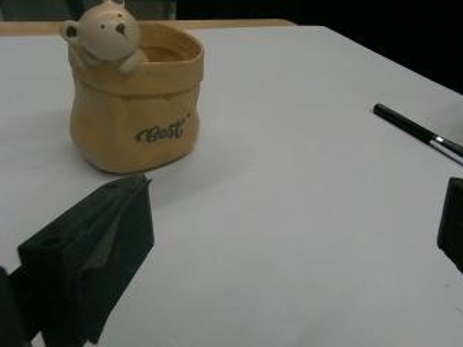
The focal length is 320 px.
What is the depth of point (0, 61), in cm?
27.7
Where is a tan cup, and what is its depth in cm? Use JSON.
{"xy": [133, 113], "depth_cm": 18.1}
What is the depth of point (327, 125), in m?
0.33
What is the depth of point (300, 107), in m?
0.34
